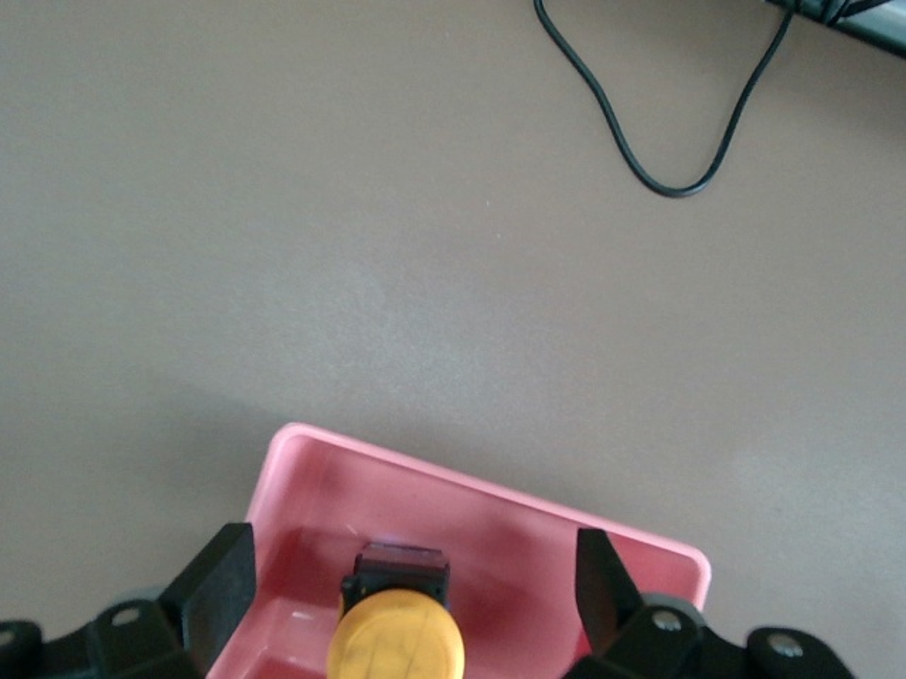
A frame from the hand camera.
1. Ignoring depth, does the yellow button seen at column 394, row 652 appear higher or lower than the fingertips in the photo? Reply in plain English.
In the photo, the yellow button seen at column 394, row 652 appears lower than the fingertips.
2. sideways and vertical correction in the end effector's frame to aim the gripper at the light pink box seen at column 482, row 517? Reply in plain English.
The sideways and vertical offset from the gripper's axis to the light pink box seen at column 482, row 517 is 1 inch right and 1 inch down.
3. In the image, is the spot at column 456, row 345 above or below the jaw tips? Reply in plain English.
In the image, the spot at column 456, row 345 is above the jaw tips.
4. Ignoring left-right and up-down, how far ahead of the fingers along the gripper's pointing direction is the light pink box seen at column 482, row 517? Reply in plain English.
Around 3 inches to go.
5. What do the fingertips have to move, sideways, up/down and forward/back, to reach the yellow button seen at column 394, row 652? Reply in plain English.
Move the gripper 0 inches left, 1 inch down and 1 inch back.
